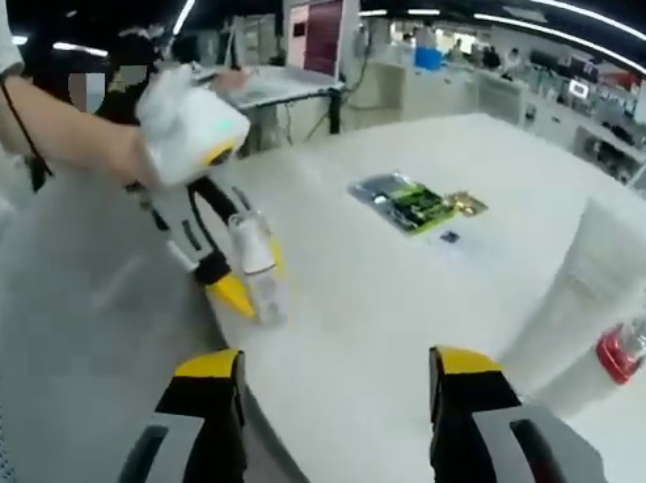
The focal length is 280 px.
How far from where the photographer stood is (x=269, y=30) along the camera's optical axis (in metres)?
3.645

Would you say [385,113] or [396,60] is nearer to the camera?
[396,60]

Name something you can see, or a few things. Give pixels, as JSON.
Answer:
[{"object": "tube", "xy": [613, 249]}]

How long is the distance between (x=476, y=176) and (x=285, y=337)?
493mm

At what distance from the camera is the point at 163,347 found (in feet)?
0.814

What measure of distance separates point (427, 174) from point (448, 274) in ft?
0.875

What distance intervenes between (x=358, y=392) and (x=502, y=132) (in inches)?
38.50

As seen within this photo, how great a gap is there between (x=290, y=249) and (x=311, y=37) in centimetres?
62.6

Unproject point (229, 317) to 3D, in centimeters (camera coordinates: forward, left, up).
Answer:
(28.1, 10.1, -8.2)

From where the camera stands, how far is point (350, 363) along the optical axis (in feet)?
0.778

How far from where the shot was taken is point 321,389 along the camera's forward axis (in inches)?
8.61

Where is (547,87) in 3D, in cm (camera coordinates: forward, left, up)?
(270.7, -343.1, 236.5)

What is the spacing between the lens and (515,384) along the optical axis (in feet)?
0.516

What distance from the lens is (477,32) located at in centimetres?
317.3

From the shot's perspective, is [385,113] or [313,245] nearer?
[313,245]

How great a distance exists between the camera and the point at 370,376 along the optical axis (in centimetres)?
22.6

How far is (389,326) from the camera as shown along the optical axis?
10.41 inches

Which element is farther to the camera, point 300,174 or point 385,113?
point 385,113
